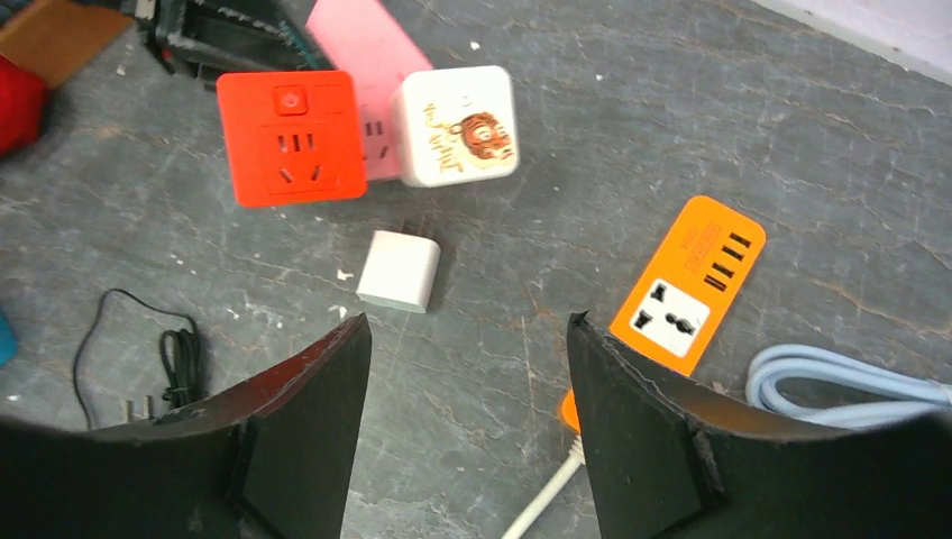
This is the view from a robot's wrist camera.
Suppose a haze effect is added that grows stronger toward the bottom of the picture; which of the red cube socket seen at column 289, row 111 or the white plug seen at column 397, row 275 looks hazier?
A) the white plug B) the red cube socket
A) the white plug
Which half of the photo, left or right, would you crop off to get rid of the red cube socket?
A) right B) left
B) left
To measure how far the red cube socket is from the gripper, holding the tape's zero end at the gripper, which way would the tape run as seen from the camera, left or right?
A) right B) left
B) left
